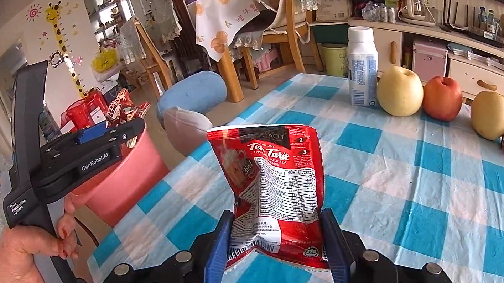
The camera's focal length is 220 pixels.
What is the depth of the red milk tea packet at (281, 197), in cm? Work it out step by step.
Physical span ≈ 5.1 cm
Edge pixels: (234, 201), (323, 194)
Apparent span = √((323 - 234)² + (201 - 194)²) = 89 px
Depth = focal length × physical span / apparent span = 220 × 5.1 / 89 = 12.6 cm
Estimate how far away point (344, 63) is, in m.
1.40
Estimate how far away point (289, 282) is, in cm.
17.0
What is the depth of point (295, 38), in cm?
119.5
